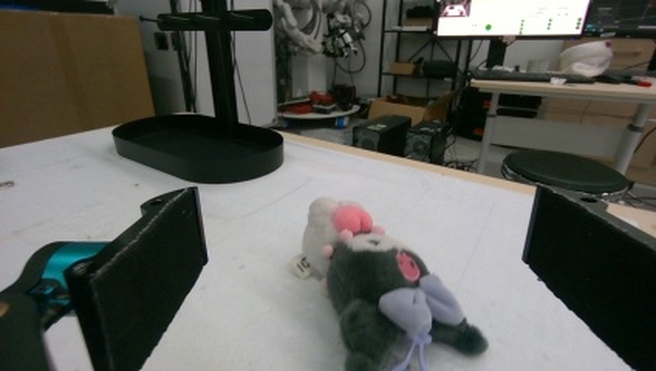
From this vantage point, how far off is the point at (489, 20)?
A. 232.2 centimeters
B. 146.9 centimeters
B. 146.9 centimeters
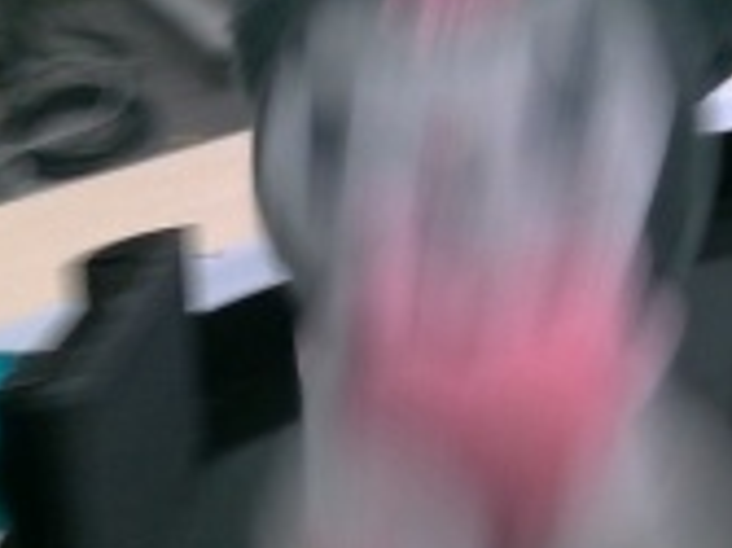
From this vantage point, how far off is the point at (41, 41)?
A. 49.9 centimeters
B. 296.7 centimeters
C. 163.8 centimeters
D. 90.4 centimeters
C. 163.8 centimeters
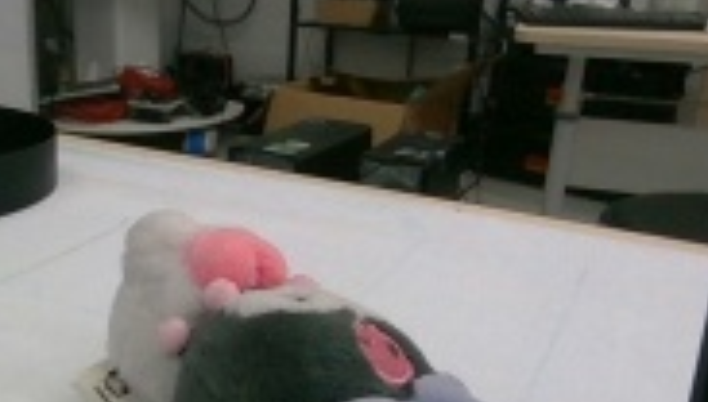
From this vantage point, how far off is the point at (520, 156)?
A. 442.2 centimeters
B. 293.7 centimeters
B. 293.7 centimeters
